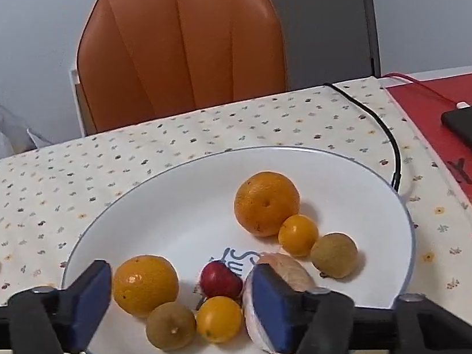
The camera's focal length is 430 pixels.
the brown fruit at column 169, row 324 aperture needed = 0.026 m
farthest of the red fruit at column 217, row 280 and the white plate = the white plate
